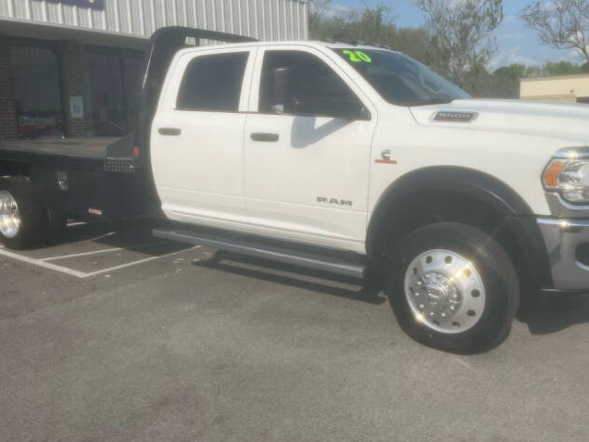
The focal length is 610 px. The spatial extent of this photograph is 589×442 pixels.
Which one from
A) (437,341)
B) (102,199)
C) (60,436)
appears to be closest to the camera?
(60,436)

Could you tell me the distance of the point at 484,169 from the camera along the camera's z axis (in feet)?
12.1

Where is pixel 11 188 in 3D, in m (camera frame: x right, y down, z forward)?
(-3.15, -0.36, 6.93)

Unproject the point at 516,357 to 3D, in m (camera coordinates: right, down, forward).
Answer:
(1.44, 0.89, 3.91)

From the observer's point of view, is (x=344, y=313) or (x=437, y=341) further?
(x=344, y=313)

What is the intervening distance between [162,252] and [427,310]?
12.8 feet

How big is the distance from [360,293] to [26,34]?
39.4 ft

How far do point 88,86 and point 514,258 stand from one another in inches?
563

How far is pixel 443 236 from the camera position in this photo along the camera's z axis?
382 cm

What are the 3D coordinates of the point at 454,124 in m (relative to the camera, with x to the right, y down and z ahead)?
(1.03, -0.62, 3.89)

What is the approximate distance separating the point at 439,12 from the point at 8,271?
2210 centimetres

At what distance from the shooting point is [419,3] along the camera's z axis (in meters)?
25.2

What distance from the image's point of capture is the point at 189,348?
13.8 ft

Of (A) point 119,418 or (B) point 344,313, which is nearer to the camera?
(A) point 119,418

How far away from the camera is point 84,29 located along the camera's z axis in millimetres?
13479

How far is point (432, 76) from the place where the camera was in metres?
5.23

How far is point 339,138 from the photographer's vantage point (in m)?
4.36

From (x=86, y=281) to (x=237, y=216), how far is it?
179 cm

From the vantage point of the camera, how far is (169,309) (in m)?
5.03

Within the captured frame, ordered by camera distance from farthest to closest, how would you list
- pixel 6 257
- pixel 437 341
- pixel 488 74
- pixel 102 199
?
pixel 488 74
pixel 6 257
pixel 102 199
pixel 437 341

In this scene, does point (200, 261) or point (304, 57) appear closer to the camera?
point (304, 57)

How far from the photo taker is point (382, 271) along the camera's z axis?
464cm

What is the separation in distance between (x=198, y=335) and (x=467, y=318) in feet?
6.24
